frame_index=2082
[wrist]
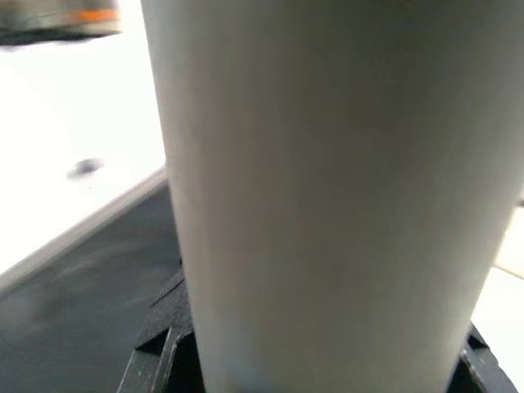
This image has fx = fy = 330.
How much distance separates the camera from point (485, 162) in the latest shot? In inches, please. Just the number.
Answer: 1.6
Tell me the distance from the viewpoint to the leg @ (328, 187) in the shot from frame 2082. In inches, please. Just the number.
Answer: 1.6
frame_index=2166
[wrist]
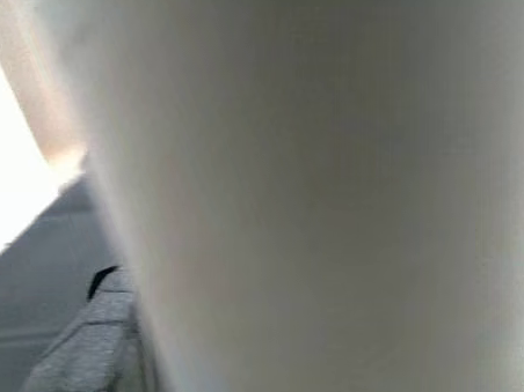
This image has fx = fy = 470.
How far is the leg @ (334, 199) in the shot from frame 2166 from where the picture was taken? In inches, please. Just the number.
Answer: 1.7
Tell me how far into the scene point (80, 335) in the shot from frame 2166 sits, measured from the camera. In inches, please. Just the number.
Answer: 2.7
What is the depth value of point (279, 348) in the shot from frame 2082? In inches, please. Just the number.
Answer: 2.2
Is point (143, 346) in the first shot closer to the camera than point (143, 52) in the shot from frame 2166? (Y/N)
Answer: N.
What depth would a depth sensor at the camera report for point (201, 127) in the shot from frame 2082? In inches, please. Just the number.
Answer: 1.7
